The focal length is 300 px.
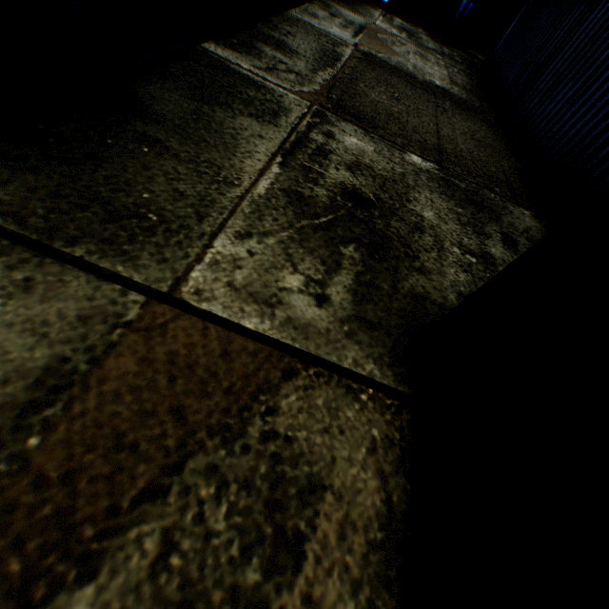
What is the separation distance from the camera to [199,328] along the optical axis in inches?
75.3

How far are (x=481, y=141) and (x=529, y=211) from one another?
241cm

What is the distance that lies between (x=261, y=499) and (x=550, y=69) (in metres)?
10.1

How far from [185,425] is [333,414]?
0.85m

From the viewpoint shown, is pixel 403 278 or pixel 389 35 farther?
pixel 389 35

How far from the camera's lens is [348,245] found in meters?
2.89

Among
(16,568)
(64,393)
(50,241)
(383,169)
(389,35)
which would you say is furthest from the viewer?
(389,35)

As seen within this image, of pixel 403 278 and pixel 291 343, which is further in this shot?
pixel 403 278

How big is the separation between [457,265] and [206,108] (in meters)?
3.33

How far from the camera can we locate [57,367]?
1542mm

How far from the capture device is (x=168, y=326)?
1854mm

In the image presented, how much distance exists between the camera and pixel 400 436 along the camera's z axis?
193 centimetres

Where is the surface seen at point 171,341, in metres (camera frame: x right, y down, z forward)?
(-0.79, 0.22, 1.81)

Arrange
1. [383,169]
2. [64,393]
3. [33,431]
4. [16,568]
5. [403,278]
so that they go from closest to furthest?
[16,568], [33,431], [64,393], [403,278], [383,169]

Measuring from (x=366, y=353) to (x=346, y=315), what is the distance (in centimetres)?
34

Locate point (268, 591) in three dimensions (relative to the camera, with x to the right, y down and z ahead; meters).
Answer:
(-0.15, 1.24, 1.32)

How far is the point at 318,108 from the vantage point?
455cm

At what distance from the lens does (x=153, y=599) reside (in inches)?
47.1

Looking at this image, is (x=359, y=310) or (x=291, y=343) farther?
(x=359, y=310)

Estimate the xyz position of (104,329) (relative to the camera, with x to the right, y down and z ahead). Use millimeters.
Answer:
(-1133, 143, 1723)

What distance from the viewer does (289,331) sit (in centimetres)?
212

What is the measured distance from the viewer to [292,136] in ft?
12.4

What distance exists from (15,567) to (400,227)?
3587mm
